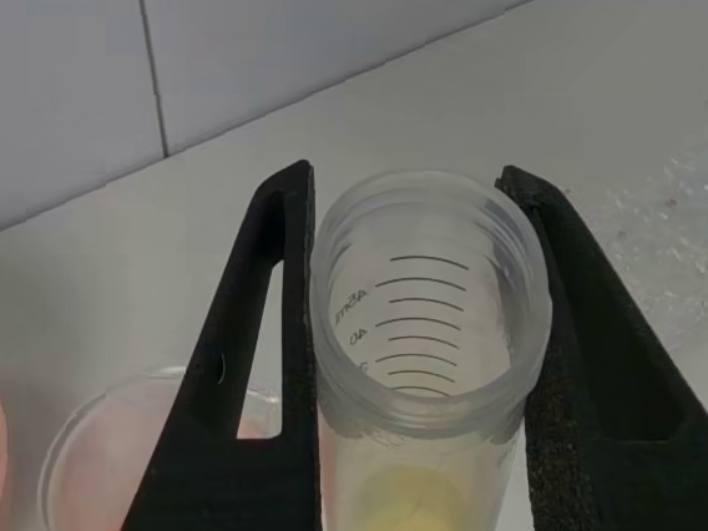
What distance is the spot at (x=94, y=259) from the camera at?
I'd estimate 17.1 in.
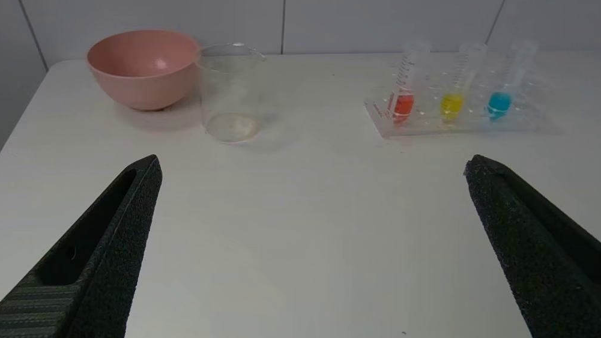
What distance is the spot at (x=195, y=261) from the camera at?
I'd estimate 14.3 in.
